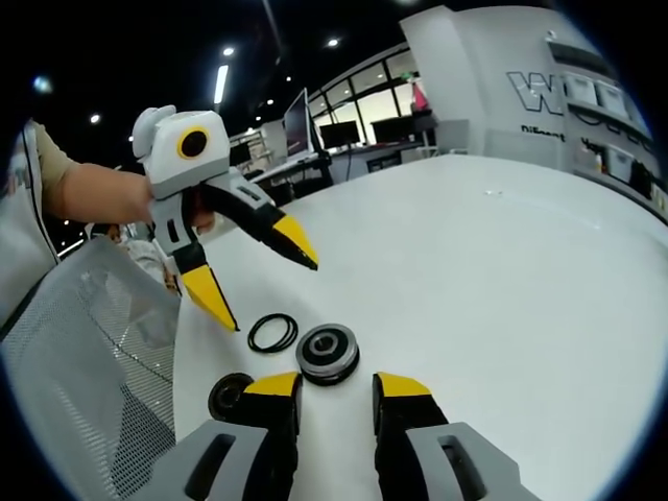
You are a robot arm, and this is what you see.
larger camera distance the spot at pixel (389,117) or the spot at pixel (184,373) = The spot at pixel (389,117).
the spot at pixel (516,278) depth estimate = 16.1 cm.
the spot at pixel (299,156) depth from viewpoint = 73.1 cm.
depth of the spot at pixel (373,433) = 9.7 cm.
closer to viewer the spot at pixel (185,376) vs the spot at pixel (335,76) = The spot at pixel (185,376).
real distance the spot at pixel (299,156) to the spot at pixel (389,117) = 310.0 cm.
